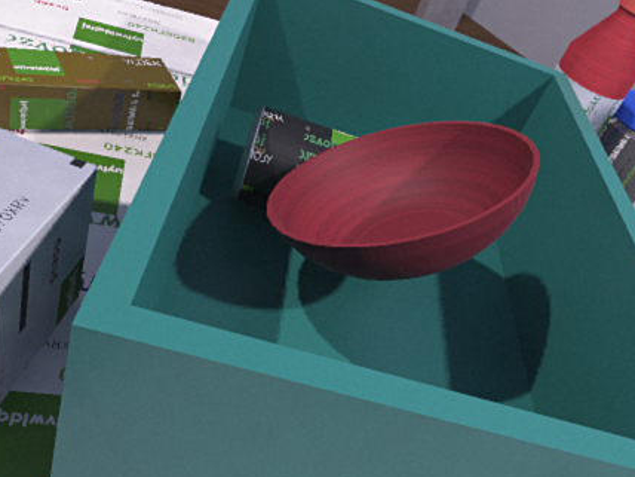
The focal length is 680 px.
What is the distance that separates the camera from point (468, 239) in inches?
12.34

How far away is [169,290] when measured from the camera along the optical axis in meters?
0.388

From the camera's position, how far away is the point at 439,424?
0.222 metres

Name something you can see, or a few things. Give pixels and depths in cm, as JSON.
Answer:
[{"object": "bowl", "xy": [405, 198], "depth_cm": 42.7}]

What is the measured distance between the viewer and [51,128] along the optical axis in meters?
0.469

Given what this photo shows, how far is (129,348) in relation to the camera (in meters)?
0.208

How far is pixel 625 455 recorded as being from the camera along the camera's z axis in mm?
234

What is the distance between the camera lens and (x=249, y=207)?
0.471 meters

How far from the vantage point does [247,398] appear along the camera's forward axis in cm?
22.0
